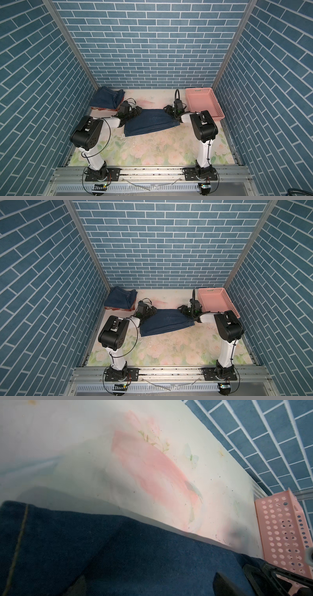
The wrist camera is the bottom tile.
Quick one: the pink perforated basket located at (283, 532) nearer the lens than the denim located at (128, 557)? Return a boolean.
False
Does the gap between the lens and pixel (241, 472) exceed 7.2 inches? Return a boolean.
True
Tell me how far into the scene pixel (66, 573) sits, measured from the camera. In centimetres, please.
9.2 centimetres
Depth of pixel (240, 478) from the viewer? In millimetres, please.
418 millimetres
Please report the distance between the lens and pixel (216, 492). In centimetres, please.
29.7 centimetres
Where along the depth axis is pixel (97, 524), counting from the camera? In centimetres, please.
11.6 centimetres
